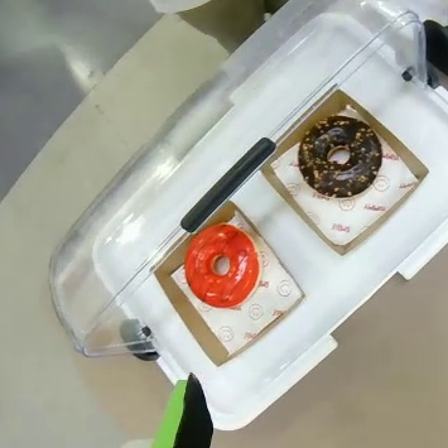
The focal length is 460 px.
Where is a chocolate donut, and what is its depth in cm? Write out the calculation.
Location: (333, 179)
Opposite edges: (312, 128), (370, 186)
Apparent size = sqrt((370 - 312)**2 + (186 - 128)**2) = 82 px
True size ~ 9.5 cm
Distance from the camera = focal length * true size / apparent size = 460 * 9.5 / 82 = 53.3 cm
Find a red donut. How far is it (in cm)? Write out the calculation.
Location: (221, 290)
Opposite edges: (222, 224), (222, 307)
Apparent size = 307 - 224 = 83 px
True size ~ 9.0 cm
Distance from the camera = focal length * true size / apparent size = 460 * 9.0 / 83 = 49.9 cm
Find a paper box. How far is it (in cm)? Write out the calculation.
Location: (342, 224)
Opposite edges: (296, 125), (388, 217)
Apparent size = sqrt((388 - 296)**2 + (217 - 125)**2) = 130 px
True size ~ 15.0 cm
Distance from the camera = focal length * true size / apparent size = 460 * 15.0 / 130 = 53.1 cm
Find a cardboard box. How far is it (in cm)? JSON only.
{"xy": [333, 101], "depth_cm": 52.0}
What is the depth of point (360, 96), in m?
0.518
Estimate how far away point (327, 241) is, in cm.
50.4
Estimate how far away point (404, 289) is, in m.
0.494
